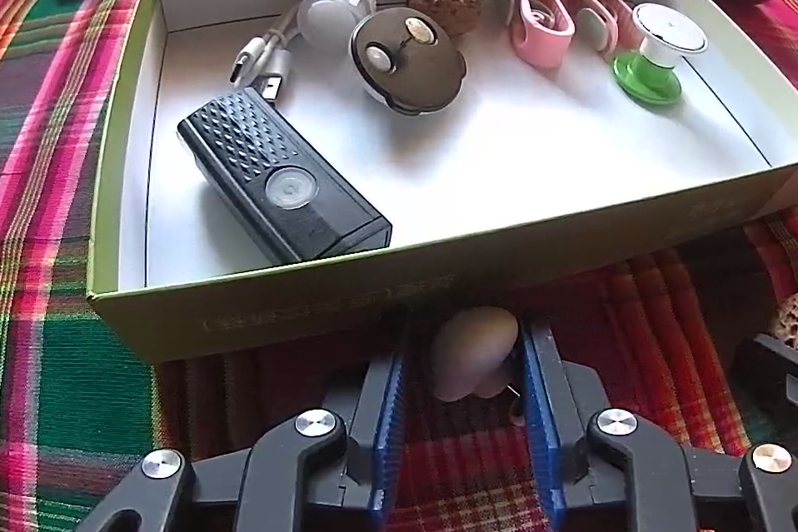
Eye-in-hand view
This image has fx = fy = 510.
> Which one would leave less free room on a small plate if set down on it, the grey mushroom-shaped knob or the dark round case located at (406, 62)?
The dark round case.
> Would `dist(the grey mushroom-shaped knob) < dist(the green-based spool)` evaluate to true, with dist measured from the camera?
Yes.
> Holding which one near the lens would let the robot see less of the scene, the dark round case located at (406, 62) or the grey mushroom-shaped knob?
The dark round case.
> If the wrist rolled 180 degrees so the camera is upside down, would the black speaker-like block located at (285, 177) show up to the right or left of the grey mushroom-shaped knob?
Right.
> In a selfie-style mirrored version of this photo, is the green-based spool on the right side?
No.
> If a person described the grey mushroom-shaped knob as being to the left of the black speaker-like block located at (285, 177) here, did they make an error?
Yes.
